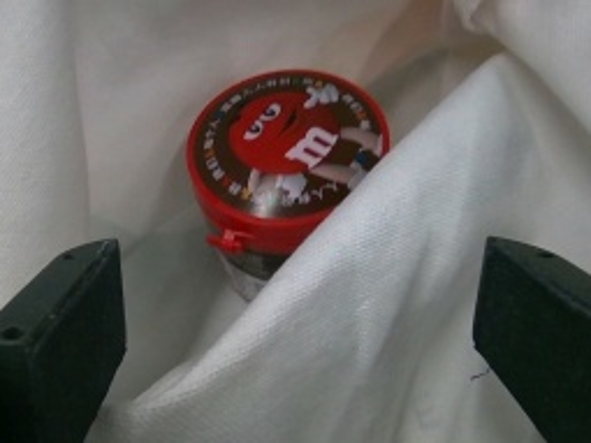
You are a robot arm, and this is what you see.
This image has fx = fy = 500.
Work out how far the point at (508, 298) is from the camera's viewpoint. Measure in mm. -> Approximately 91 mm
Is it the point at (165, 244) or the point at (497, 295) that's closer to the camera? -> The point at (497, 295)
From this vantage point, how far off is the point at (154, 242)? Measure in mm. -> Approximately 211 mm
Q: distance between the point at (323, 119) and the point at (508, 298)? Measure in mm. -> Approximately 87 mm
